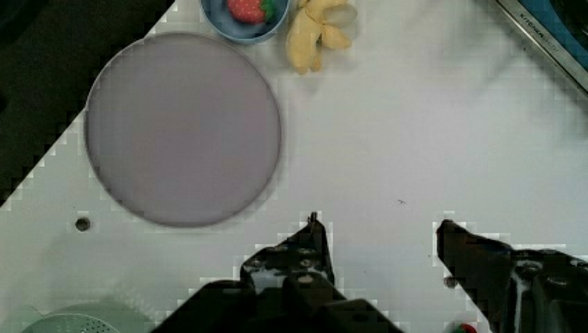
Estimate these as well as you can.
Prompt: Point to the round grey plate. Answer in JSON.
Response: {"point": [185, 128]}

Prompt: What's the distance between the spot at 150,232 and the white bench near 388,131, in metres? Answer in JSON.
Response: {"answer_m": 0.333}

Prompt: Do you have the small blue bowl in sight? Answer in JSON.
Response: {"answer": true}

